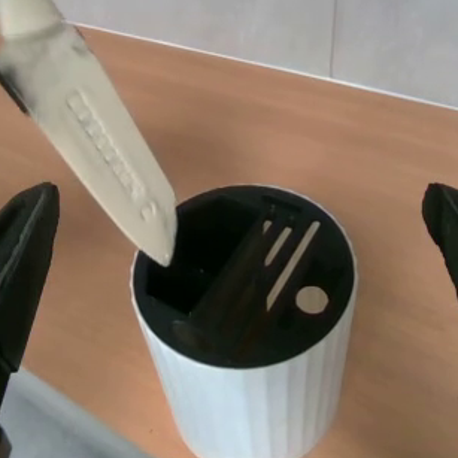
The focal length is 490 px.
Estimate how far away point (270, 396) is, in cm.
30.1
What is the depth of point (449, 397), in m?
0.454
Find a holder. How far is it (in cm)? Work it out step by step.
Location: (255, 366)
Endpoints: (142, 325), (349, 325)
Size in pixels = 349 - 142 = 207 px
True size ≈ 12.3 cm
Depth = focal length * true size / size in pixels = 490 * 12.3 / 207 = 29.1 cm
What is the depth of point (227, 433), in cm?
34.8
